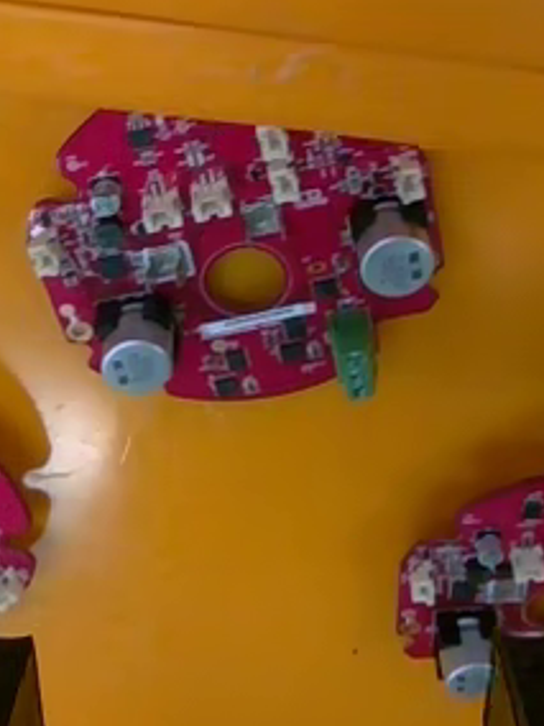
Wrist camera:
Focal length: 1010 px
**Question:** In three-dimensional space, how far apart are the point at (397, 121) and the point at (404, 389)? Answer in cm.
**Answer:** 11.5 cm

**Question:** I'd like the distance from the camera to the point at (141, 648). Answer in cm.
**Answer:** 30.9 cm

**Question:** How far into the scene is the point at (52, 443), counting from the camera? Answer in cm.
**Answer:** 26.8 cm

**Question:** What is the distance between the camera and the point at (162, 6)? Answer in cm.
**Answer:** 14.5 cm

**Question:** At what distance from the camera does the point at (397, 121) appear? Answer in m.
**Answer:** 0.156 m

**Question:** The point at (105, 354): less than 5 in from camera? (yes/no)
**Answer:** no

